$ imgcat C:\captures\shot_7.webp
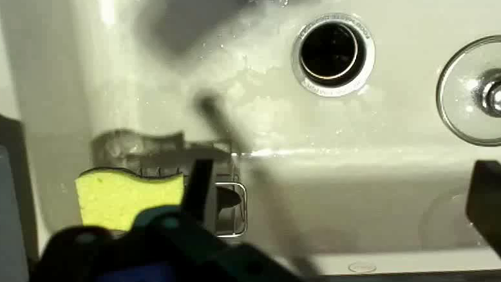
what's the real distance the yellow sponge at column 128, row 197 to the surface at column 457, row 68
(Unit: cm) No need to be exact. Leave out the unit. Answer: 45
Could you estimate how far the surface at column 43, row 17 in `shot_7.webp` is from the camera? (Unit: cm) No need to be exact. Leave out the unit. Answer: 51
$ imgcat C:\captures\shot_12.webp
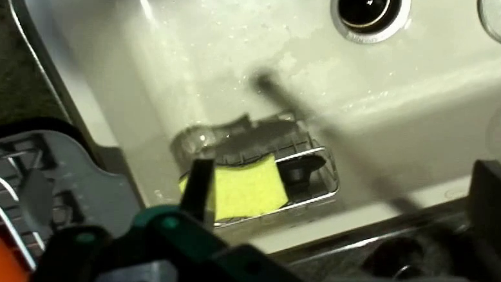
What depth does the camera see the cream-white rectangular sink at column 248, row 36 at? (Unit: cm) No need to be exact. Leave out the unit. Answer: 65
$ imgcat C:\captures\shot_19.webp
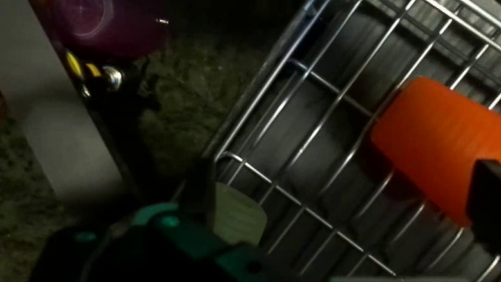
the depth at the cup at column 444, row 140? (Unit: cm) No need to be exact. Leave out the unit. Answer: 29
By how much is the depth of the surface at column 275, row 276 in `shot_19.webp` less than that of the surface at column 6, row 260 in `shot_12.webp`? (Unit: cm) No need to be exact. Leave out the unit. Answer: 33
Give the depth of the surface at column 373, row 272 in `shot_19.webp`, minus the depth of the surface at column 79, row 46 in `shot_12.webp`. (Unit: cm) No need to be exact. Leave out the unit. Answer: -9
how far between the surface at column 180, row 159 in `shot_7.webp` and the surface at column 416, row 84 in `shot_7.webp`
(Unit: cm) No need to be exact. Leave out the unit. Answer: 34
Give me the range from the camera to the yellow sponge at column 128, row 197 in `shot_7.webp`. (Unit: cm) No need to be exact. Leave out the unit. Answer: 52
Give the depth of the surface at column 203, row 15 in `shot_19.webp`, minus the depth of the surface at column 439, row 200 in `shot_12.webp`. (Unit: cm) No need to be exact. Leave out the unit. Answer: -13
